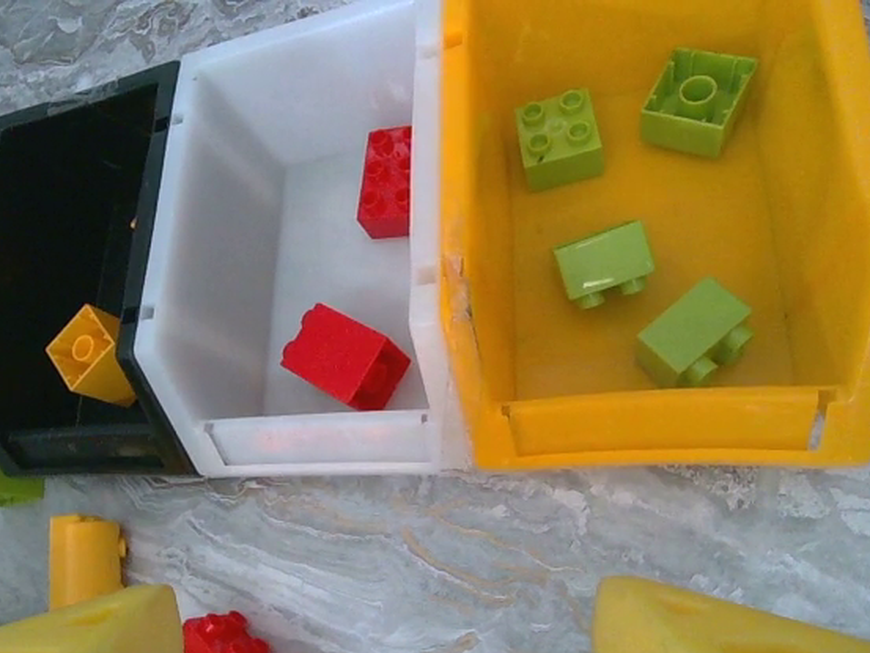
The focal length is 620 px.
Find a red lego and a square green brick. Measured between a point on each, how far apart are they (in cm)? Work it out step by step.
Red lego: pixel (340, 354), depth ≈ 25.2 cm
Square green brick: pixel (557, 129), depth ≈ 25.6 cm
Difference across the image ≈ 13.1 cm
Depth difference = 25.6 - 25.2 = 0.4 cm
Distance = sqrt(difference across the image^2 + depth difference^2) = sqrt(13.1^2 + 0.4^2) = 13.1 cm
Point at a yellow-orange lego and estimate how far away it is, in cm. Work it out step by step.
Location: (82, 353)
Edge pixels: (77, 313), (96, 398)
Apparent span = sqrt((96 - 77)^2 + (398 - 313)^2) = 87 px
True span ≈ 4.3 cm
Depth = focal length * true span / apparent span = 620 * 4.3 / 87 = 30.6 cm
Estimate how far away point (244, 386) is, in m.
0.284
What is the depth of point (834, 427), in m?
0.175
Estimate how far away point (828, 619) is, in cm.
19.7
